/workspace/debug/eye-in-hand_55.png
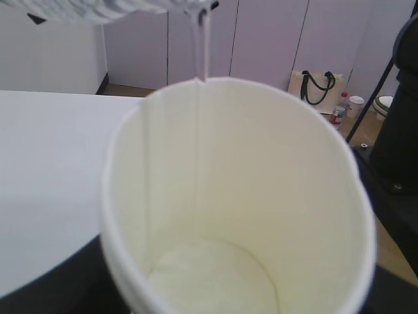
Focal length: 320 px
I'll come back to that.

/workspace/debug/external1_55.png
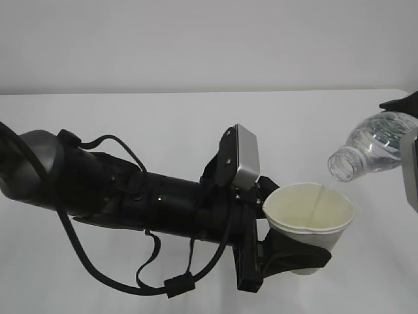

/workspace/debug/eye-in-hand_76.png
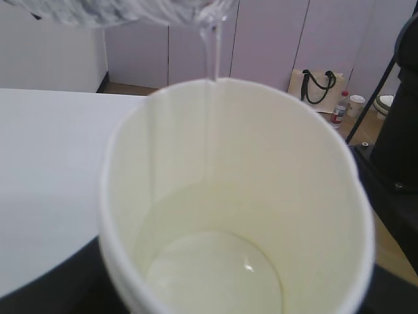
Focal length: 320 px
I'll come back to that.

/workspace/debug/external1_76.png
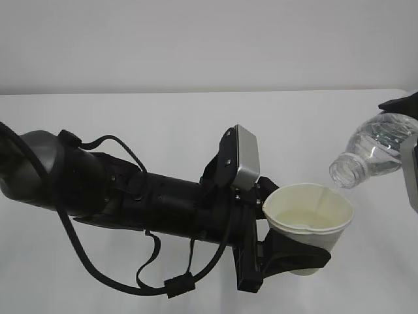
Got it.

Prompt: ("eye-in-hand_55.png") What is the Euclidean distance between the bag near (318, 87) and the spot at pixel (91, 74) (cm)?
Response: 142.7

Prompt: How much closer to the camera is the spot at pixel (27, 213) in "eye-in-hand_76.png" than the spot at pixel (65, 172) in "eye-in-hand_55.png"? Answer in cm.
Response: 5.3

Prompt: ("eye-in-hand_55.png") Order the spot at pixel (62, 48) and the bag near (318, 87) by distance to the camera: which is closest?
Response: spot at pixel (62, 48)

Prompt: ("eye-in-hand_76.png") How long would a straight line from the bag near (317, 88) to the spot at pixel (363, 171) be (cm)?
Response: 198.3

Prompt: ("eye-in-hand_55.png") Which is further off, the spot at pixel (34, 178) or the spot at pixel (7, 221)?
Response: spot at pixel (34, 178)

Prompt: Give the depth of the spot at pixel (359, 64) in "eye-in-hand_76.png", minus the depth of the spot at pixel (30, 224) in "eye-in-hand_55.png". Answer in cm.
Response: 185.3

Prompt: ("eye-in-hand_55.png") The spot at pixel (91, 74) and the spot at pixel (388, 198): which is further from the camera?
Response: spot at pixel (91, 74)

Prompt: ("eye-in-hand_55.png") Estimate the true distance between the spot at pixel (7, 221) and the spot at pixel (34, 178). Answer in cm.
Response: 5.8

